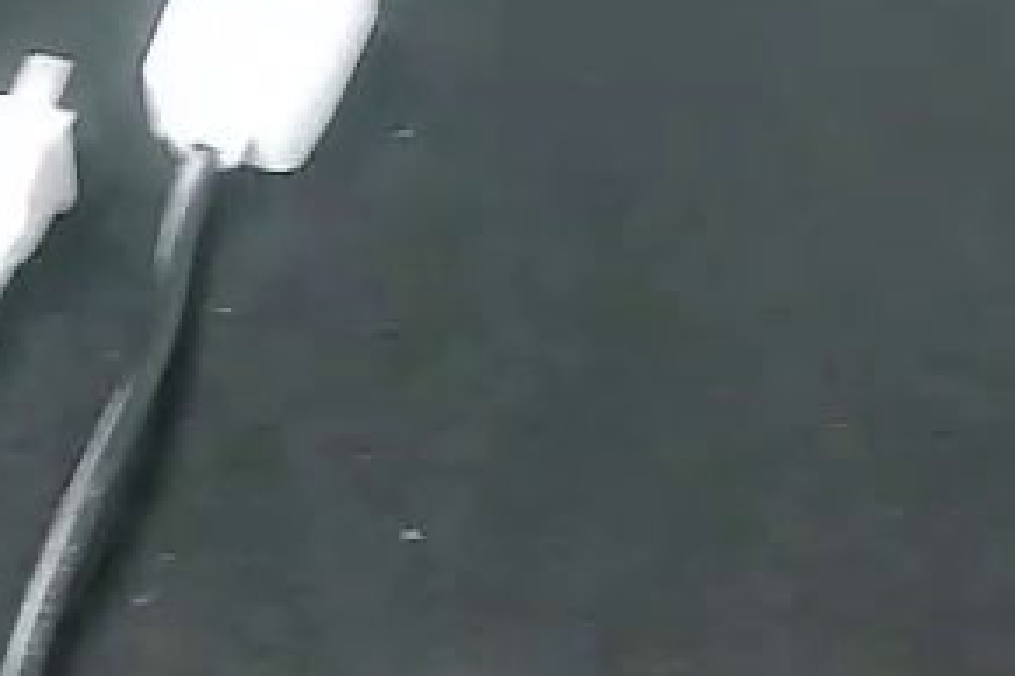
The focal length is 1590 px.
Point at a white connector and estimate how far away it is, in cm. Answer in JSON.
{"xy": [271, 8], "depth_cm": 29.7}
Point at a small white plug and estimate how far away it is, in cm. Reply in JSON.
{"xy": [15, 187], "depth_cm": 26.8}
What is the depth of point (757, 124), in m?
0.329
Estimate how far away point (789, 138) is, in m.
0.329
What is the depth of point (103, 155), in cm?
29.4
